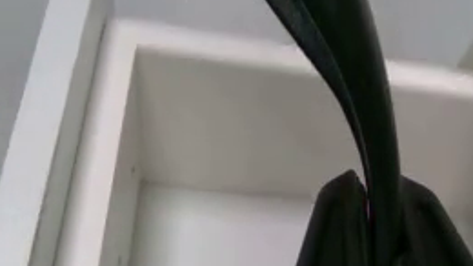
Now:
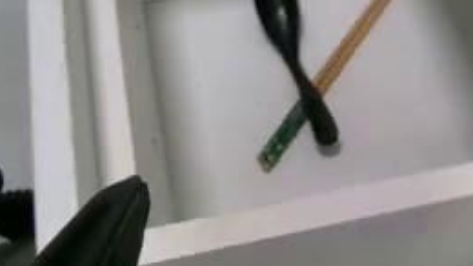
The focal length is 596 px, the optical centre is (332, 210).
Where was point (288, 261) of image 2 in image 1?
out of view
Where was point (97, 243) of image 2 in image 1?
on the gripper
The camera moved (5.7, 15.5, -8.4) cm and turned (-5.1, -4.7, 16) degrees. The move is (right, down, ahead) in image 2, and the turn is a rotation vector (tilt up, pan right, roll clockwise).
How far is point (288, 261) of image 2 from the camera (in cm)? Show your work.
In image 1: out of view, so can't triangulate
Depth ≈ 30.6 cm
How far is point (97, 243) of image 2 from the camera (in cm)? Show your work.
In image 1: it moves with the camera, so can't triangulate
Depth ≈ 9.9 cm
